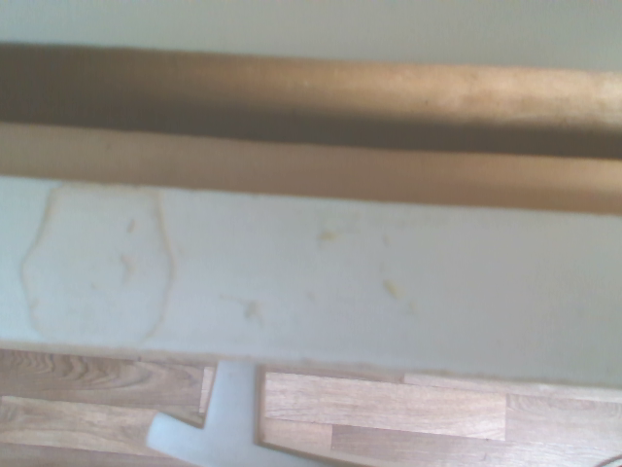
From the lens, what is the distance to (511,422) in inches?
33.78

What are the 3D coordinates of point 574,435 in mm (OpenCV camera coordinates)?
(375, 295, 850)

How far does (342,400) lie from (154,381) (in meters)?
0.280

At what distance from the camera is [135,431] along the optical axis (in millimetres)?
867

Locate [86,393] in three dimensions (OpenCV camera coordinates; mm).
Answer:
(-334, 243, 878)

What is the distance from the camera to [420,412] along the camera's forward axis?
0.866 meters

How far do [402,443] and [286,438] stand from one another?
169 mm

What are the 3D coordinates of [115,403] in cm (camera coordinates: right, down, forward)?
(-29.0, 25.6, 87.5)

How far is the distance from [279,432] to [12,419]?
0.391m

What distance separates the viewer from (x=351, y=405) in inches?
34.30

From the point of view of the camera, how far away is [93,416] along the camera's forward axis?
2.864ft

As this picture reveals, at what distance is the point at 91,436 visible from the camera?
867 mm

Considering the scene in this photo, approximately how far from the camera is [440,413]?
865mm

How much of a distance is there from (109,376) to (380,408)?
1.325 feet

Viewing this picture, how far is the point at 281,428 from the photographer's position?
0.866 meters

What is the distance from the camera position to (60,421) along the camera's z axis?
87.2 cm

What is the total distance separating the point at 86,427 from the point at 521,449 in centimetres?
62.9

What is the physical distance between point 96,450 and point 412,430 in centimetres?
45.9
